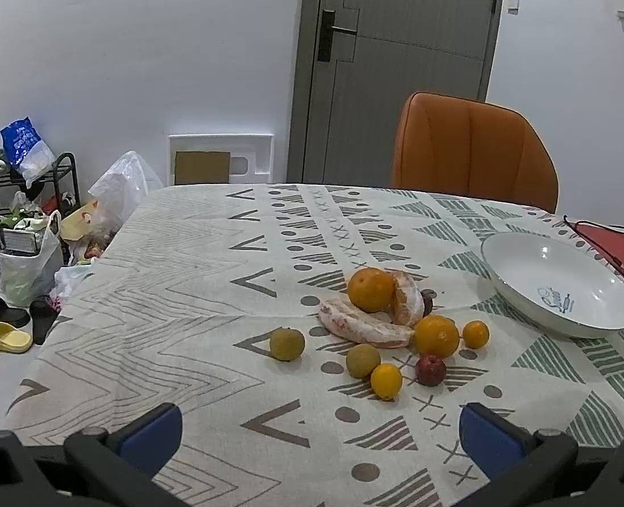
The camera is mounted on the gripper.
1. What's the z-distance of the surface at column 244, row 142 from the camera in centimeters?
176cm
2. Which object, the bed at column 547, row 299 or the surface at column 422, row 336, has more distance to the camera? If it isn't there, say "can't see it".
can't see it
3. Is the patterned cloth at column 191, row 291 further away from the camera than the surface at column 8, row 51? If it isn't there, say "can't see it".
No
